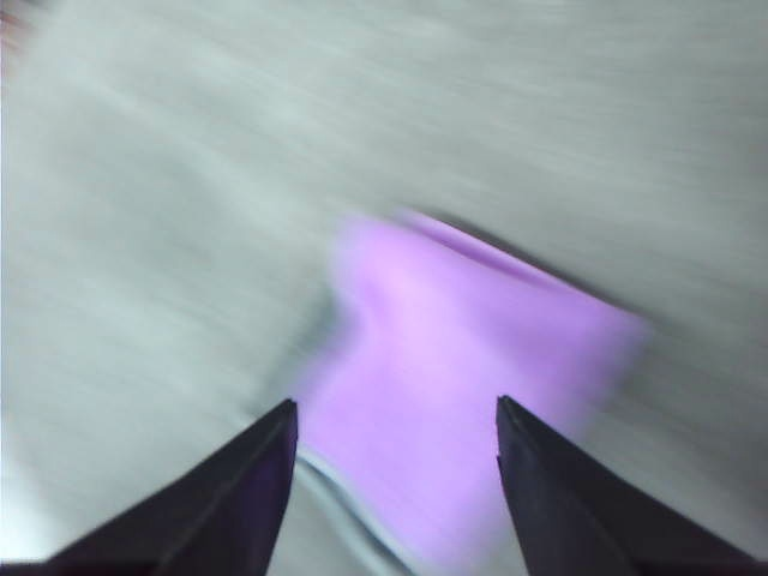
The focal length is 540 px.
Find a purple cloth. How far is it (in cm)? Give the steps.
Pixel: (468, 361)
Endpoints: (371, 527), (506, 253)
Size in the image = sqrt((506 - 371)**2 + (527 - 253)**2) = 305 px
Physical size ~ 12.3 cm
Depth = focal length * physical size / size in the image = 540 * 12.3 / 305 = 21.8 cm
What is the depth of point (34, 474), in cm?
36.0
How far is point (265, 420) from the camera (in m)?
0.112
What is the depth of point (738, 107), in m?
0.207
